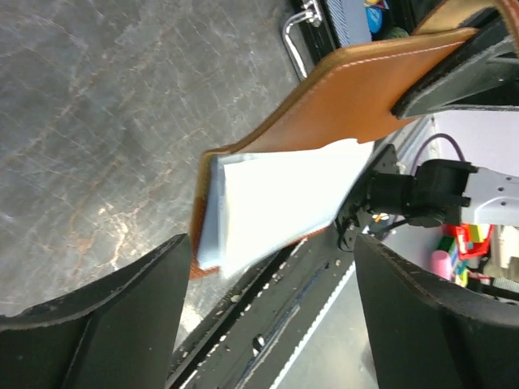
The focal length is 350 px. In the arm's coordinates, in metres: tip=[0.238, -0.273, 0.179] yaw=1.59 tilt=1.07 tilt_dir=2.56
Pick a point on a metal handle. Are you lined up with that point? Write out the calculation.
Metal handle: pixel (310, 15)
Where the gripper would land if lowered vertically: (253, 235)
Offset right in the picture ≈ 0.196 m
Offset up in the picture ≈ 0.193 m
Picture right, in the arm's axes = (cos(yaw), sin(yaw)) = (cos(1.59), sin(1.59)) = (-0.019, 1.000)
Picture up, in the arm's axes = (-sin(yaw), cos(yaw)) = (-1.000, -0.019)
Move = offset right × picture right + offset up × picture up = 0.196 × (-0.019, 1.000) + 0.193 × (-1.000, -0.019) = (-0.197, 0.192) m
Goal = tip + move = (0.238, -0.273) + (-0.197, 0.192) = (0.041, -0.081) m
Distance to move = √((-0.197)² + 0.192²) = 0.275 m
Lined up (within 0.02 m)? 0.275 ≥ 0.02, so no
